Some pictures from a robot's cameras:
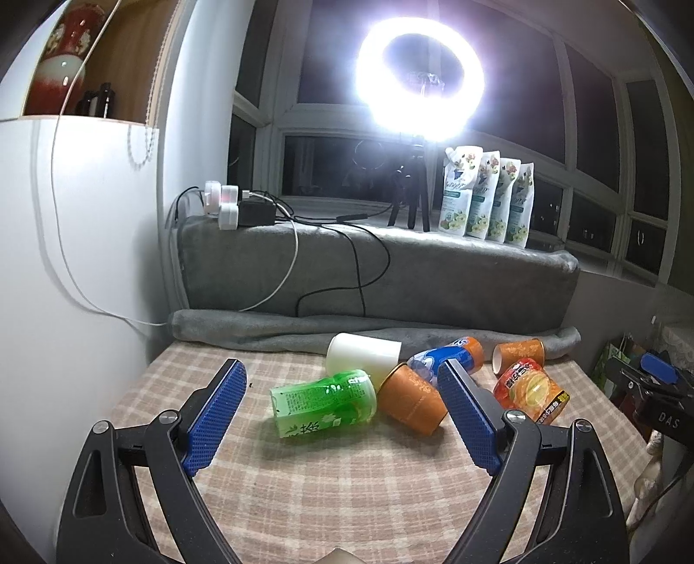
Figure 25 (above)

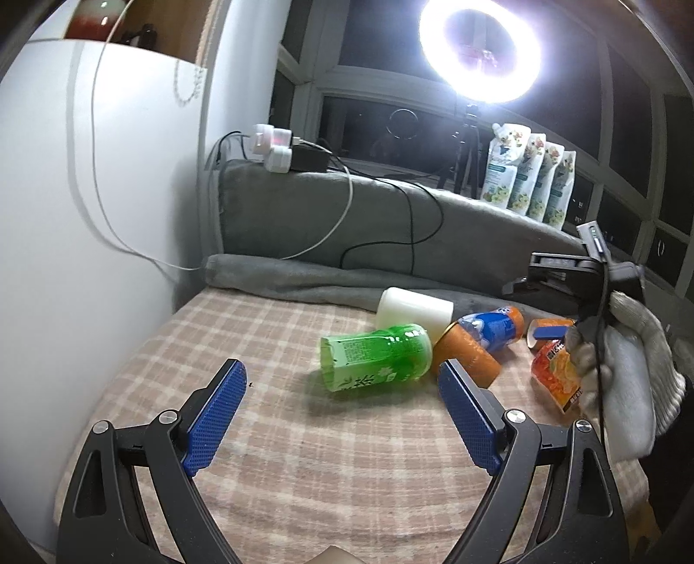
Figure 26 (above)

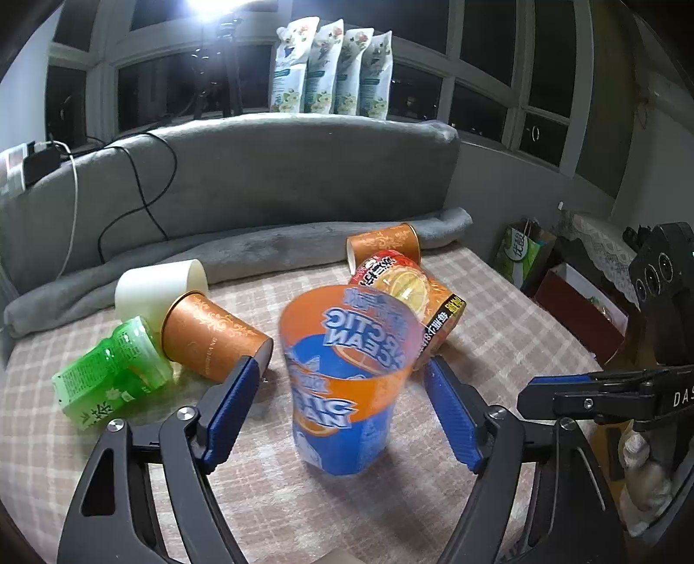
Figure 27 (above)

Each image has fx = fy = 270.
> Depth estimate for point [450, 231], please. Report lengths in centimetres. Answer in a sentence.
The distance from the camera to point [450, 231] is 41.4 centimeters.
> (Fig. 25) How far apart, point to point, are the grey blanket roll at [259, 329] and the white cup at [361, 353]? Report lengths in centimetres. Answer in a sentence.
A string stretched from the grey blanket roll at [259, 329] to the white cup at [361, 353] would measure 17.6 centimeters.
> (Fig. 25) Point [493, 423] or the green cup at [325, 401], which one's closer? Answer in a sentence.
Of the green cup at [325, 401] and point [493, 423], nearest the camera position is point [493, 423].
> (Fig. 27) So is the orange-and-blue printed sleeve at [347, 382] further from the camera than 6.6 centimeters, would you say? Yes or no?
Yes
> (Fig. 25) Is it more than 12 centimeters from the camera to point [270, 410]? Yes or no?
Yes
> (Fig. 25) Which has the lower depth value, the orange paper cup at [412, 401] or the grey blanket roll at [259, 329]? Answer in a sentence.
For the orange paper cup at [412, 401] versus the grey blanket roll at [259, 329], closer to the camera is the orange paper cup.
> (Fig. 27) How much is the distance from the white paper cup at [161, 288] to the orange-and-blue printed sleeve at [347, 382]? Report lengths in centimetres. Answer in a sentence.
Measured point to point, the white paper cup at [161, 288] and the orange-and-blue printed sleeve at [347, 382] are 20.3 centimeters apart.
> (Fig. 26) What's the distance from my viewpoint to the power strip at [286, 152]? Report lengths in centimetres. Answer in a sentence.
As far as I can tell, the power strip at [286, 152] is 35.7 centimeters from the camera.
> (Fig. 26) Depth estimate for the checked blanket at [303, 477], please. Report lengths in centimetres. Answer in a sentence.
Measured from the camera, the checked blanket at [303, 477] is 18.0 centimeters away.
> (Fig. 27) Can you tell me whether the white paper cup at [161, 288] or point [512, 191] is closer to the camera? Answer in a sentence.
Of the white paper cup at [161, 288] and point [512, 191], nearest the camera position is the white paper cup at [161, 288].
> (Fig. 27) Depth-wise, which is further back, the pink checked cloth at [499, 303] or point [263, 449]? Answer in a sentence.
Depth comparison of the pink checked cloth at [499, 303] and point [263, 449]: the farther is the pink checked cloth at [499, 303].
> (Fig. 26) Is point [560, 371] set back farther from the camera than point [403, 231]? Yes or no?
No
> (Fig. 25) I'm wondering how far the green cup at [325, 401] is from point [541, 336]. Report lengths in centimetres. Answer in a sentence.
As the crow flies, point [541, 336] to the green cup at [325, 401] is 47.5 centimeters.
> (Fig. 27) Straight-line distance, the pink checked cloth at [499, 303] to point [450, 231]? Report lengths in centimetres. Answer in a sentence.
The distance from the pink checked cloth at [499, 303] to point [450, 231] is 15.0 centimeters.
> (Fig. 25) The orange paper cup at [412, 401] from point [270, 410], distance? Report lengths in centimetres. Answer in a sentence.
The estimated distance from point [270, 410] to the orange paper cup at [412, 401] is 17.5 centimeters.
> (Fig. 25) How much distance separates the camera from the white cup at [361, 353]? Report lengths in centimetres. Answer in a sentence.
The distance between the lens and the white cup at [361, 353] is 33.6 centimeters.
